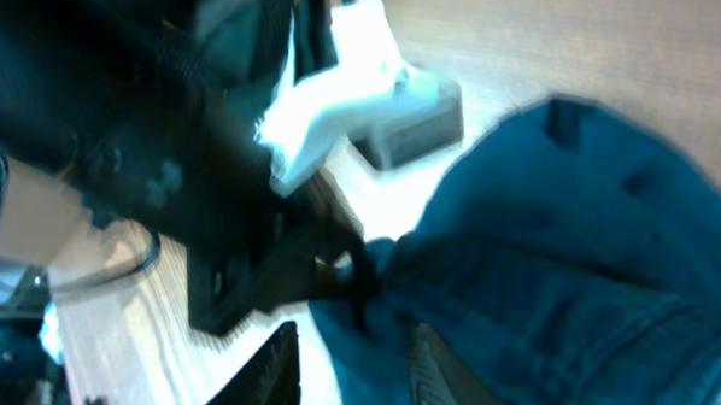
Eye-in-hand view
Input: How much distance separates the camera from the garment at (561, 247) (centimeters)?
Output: Approx. 23.2 centimeters.
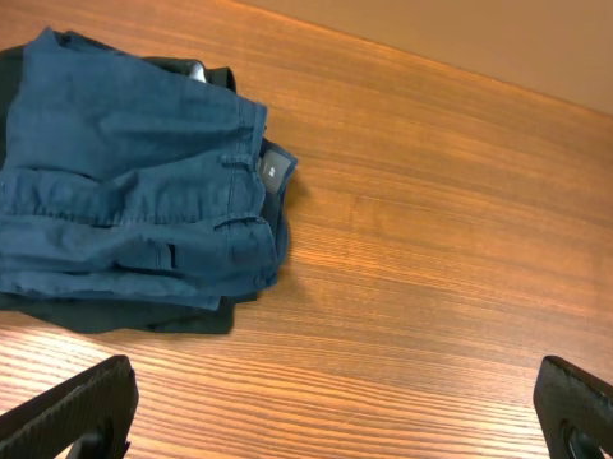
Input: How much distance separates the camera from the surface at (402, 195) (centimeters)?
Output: Approx. 54.5 centimeters.
